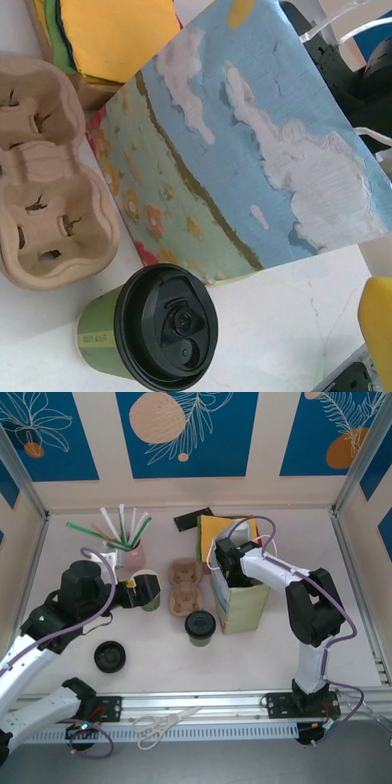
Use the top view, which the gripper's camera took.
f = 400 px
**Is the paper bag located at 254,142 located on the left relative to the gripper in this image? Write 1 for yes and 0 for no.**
0

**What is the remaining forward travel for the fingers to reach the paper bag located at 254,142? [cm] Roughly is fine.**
19

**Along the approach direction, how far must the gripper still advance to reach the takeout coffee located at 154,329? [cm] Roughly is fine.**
12

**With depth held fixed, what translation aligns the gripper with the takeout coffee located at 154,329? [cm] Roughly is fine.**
left: 0 and down: 15

